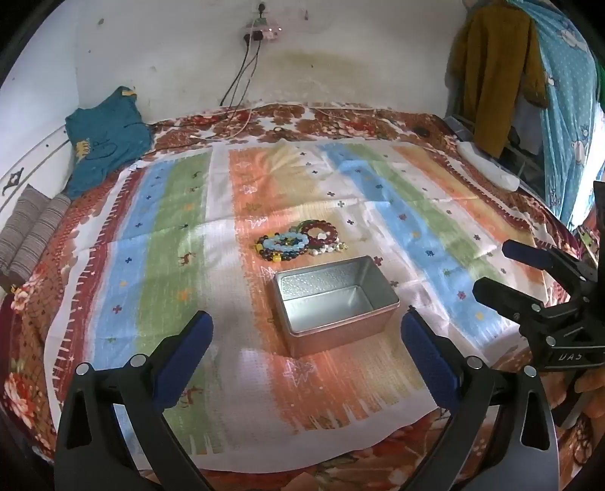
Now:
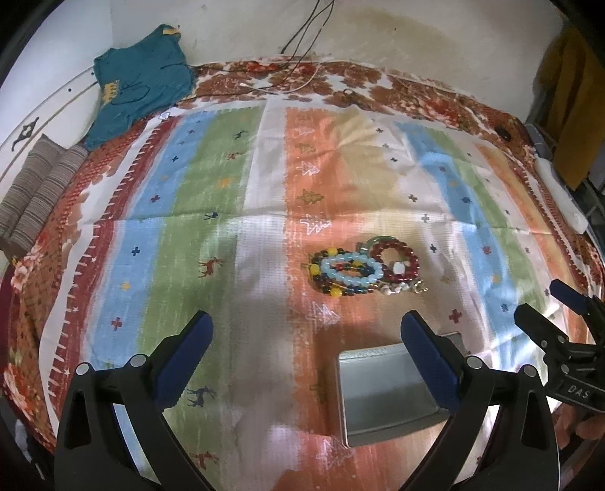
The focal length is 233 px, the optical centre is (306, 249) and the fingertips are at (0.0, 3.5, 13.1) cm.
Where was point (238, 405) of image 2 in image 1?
[214, 341]
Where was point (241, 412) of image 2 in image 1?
[217, 346]
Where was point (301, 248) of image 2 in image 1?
[248, 237]
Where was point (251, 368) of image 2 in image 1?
[221, 313]
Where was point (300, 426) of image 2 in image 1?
[265, 349]
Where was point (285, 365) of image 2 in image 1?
[246, 307]
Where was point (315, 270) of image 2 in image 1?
[260, 247]
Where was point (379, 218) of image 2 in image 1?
[303, 209]
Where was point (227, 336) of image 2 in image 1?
[202, 296]
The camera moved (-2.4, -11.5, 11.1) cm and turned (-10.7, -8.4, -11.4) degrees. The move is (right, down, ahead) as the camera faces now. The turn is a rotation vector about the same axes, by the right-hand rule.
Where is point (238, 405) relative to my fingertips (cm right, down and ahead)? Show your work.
In image 1: (214, 341)
Lens distortion: too large to triangulate
Estimated depth ~ 19.2 cm
Right of the camera ~ -7.0 cm
Down from the camera ~ 16.1 cm
Offset = (right, down, depth) - fingertips = (-7.0, 16.1, 19.2) - (0.0, 3.5, 13.1) = (-7.0, 12.6, 6.1) cm
Between the fingers? no
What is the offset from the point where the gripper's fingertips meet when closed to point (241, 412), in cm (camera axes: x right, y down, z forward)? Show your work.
In image 1: (217, 346)
Lens distortion: too large to triangulate
Estimated depth ~ 18.8 cm
Right of the camera ~ -6.7 cm
Down from the camera ~ 16.7 cm
Offset = (right, down, depth) - fingertips = (-6.7, 16.7, 18.8) - (0.0, 3.5, 13.1) = (-6.7, 13.2, 5.7) cm
Between the fingers? no
